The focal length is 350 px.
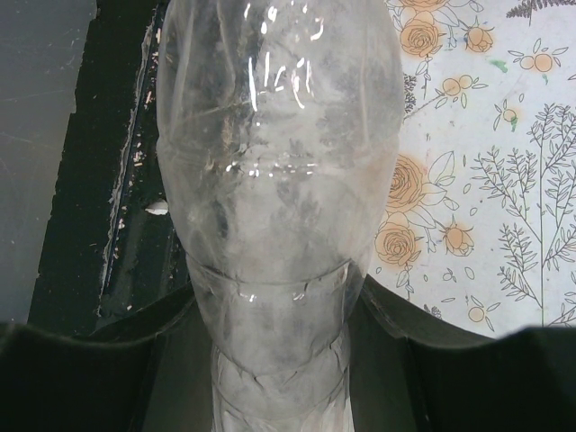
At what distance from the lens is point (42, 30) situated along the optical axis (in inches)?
11.46

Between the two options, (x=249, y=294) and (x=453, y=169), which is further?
(x=453, y=169)

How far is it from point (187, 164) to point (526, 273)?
0.229 meters

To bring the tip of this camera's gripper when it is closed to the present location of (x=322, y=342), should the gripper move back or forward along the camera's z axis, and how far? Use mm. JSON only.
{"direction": "back", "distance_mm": 65}

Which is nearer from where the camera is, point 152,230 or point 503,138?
point 503,138

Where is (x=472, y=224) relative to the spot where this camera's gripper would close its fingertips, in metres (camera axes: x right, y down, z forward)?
(0.120, -0.016, 0.077)

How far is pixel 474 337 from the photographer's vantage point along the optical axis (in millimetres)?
74

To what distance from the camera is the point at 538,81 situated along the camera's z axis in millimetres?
232

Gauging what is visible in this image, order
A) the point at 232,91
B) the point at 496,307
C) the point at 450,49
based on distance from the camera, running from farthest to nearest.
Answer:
the point at 450,49
the point at 496,307
the point at 232,91

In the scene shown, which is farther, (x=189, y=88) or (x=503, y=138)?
(x=503, y=138)

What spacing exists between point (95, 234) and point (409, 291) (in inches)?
8.86

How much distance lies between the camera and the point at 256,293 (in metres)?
0.073

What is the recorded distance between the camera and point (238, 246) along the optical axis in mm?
70

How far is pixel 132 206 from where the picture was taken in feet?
0.860

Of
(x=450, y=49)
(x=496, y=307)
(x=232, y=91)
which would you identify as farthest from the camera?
(x=450, y=49)

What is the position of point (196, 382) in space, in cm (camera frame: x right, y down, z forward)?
(-2.4, 4.2, 9.0)

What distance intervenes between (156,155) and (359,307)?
21.8 cm

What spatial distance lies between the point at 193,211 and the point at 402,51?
0.233 meters

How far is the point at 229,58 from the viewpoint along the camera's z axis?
0.065 m

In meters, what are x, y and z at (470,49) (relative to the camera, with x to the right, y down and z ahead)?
(0.126, -0.118, 0.241)

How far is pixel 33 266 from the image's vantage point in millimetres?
264

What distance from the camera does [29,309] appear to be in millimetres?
260

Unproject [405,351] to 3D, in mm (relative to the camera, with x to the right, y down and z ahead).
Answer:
(21, 23, 62)

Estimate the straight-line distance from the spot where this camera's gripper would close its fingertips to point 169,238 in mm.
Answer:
137

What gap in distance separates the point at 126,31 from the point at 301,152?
0.940ft

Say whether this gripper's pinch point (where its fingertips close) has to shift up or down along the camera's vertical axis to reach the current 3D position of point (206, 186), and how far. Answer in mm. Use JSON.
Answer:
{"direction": "up", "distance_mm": 26}

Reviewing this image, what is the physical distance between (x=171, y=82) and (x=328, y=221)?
4.3 cm
